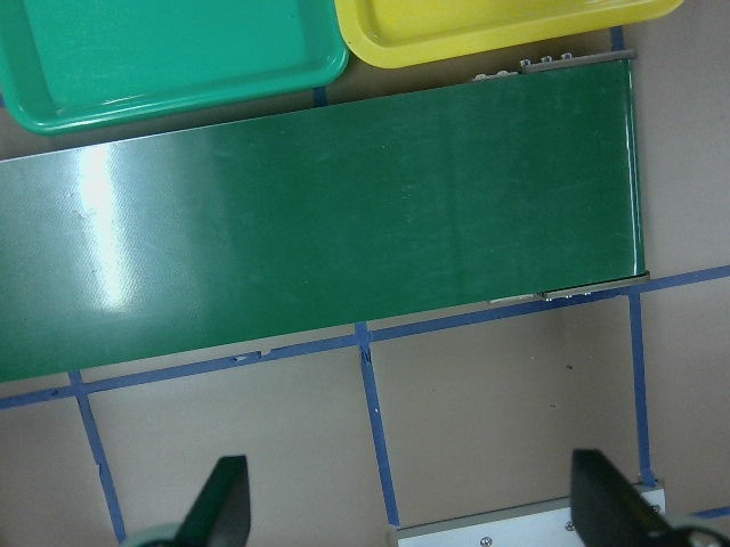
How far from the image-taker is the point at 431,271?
0.37 m

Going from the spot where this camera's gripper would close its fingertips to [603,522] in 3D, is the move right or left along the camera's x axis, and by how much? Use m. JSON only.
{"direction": "right", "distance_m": 0.044}

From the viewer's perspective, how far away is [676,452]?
48.6 cm

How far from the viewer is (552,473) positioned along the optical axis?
0.48 m

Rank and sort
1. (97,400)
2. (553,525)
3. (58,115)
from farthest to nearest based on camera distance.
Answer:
(553,525)
(97,400)
(58,115)

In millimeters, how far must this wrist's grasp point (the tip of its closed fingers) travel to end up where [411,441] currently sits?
324

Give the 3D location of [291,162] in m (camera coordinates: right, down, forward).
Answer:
(-0.050, -0.074, 0.353)

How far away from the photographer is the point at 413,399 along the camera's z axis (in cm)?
46.2

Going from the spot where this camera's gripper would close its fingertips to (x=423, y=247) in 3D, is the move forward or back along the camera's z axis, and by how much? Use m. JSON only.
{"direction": "forward", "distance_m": 0.207}

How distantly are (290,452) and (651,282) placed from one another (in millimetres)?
345

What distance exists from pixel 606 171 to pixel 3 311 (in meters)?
0.42

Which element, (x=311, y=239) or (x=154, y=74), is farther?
(x=154, y=74)

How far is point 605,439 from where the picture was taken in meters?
0.48

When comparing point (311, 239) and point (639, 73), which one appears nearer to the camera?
point (311, 239)

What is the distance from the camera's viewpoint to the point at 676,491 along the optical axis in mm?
495

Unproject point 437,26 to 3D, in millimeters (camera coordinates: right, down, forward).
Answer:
(53, -187, 401)

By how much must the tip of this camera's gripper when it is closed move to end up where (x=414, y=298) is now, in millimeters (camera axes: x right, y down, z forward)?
(21, -41, 212)

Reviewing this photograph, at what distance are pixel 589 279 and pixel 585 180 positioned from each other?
0.07 metres

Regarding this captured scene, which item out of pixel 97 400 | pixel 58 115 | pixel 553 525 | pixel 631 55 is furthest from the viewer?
pixel 553 525

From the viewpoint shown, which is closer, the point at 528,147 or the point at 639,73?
the point at 528,147

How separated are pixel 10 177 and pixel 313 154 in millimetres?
199

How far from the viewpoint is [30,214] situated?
35.3 cm

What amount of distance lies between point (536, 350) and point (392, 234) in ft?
0.60

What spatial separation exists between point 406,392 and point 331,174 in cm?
20.8

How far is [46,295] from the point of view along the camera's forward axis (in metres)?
0.36

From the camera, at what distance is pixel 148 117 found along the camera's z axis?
0.39 metres

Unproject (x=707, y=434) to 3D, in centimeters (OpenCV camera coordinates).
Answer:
(31.2, 14.8, 48.4)
